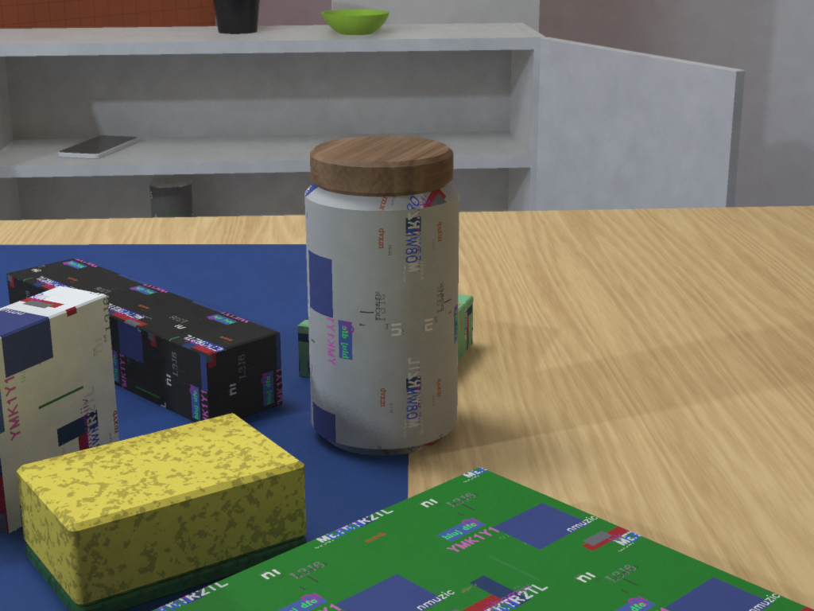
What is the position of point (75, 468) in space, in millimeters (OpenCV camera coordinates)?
(-125, 61, 477)

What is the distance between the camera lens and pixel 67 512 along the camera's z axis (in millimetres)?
443

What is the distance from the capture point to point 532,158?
1.921 m

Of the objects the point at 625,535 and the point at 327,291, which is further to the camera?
the point at 327,291

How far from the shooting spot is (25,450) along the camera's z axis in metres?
0.509

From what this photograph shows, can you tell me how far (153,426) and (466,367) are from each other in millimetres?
173

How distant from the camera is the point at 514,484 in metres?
0.492

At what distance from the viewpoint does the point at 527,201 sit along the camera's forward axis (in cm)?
196.4

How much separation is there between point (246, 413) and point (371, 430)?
8.1cm

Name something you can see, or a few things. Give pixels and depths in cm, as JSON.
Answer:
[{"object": "jar", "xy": [382, 293], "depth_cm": 54.7}, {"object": "box", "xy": [172, 343], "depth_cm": 61.2}]

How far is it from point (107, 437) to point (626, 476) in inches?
8.96

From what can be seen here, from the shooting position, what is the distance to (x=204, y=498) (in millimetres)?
460

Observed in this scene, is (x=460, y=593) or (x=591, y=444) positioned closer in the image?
(x=460, y=593)

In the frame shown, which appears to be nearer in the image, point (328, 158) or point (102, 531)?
point (102, 531)

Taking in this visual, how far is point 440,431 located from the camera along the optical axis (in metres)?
0.581

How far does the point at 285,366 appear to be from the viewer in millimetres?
686

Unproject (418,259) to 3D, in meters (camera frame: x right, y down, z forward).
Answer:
(0.005, -0.020, 0.547)

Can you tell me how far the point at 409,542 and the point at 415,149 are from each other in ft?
0.619
